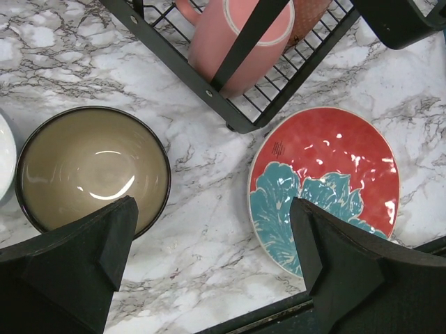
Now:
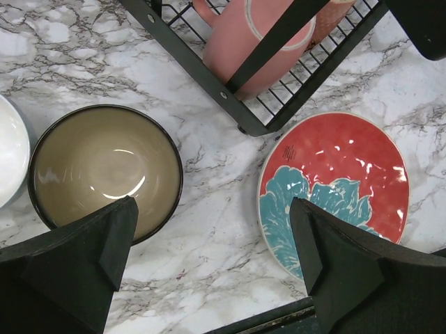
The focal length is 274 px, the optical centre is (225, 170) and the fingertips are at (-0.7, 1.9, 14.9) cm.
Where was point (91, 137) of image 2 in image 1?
[78, 139]
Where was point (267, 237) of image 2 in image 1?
[258, 233]
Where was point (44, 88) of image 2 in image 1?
[31, 92]
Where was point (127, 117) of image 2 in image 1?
[113, 119]
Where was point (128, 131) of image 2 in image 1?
[115, 132]
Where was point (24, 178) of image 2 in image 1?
[12, 182]
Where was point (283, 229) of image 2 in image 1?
[275, 225]
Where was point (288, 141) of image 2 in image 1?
[276, 137]
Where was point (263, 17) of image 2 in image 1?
[241, 12]
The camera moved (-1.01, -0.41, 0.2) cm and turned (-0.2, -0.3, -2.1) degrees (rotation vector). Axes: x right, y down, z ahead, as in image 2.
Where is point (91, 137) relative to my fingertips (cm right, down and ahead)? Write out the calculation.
In image 1: (78, 139)
Lens distortion: small
Corrected for the turn = (78, 139) rotated by (0.2, 0.3, 2.1) degrees = (81, 133)
Disparity in x = 81 − 91 = -10 px
Pixels from centre = 81 − 225 = -144 px
Depth = (focal length × move right − pixels from centre × move ahead) ÷ disparity = (274 × (-1.01) − (-144) × 0.2) ÷ (-10) = (-276.74 − (-28.8)) ÷ (-10) = -247.94 ÷ (-10) = 24.8 cm
Right of the camera = (x − centre x) × depth ÷ focal length = (91 − 225) × 24.8 ÷ 274 = -12.1 cm
Down from the camera = (y − centre y) × depth ÷ focal length = (137 − 170) × 24.8 ÷ 274 = -3.0 cm
From the fingertips = (right, down, depth) − fingertips = (-12.1, -3.0, 24.8) − (-0.7, 1.9, 14.9) = (-11.4, -4.9, 9.9) cm
Would the fingertips close on that exact spot? no
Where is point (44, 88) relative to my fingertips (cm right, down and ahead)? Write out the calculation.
In image 1: (31, 92)
Lens distortion: small
Corrected for the turn = (31, 92) rotated by (0.2, 0.3, 2.1) degrees = (36, 84)
Disparity in x = 36 − 44 = -8 px, too small to triangulate
Depth by eye ≈ 27.6 cm
Right of the camera ≈ -18.4 cm
Down from the camera ≈ -8.4 cm
From the fingertips = (right, down, depth) − fingertips = (-18.4, -8.4, 27.6) − (-0.7, 1.9, 14.9) = (-17.7, -10.3, 12.7) cm
Would the fingertips close on that exact spot? no
